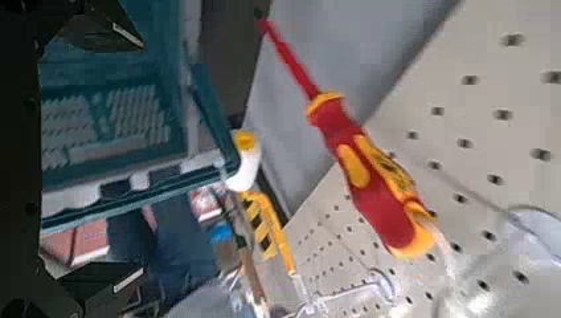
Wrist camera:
- distance between the screwdriver at (351, 146) and pixel (435, 203): 11.5 cm
- farther from camera (pixel (428, 164) vs the screwdriver at (351, 146)): pixel (428, 164)
- distance pixel (499, 281) to pixel (401, 221): 12.2 cm
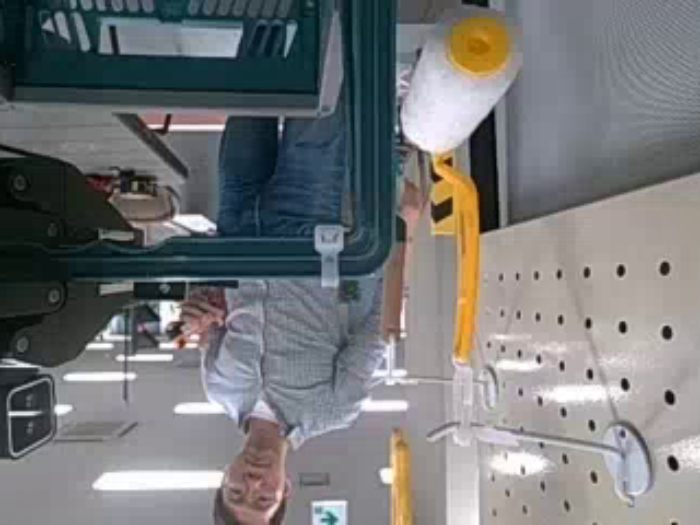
- distance between pixel (609, 257) and pixel (576, 296): 3.8 cm
- farther from camera (pixel (609, 257) vs pixel (543, 368)): pixel (543, 368)
- distance pixel (394, 274) to pixel (692, 329): 23.4 cm
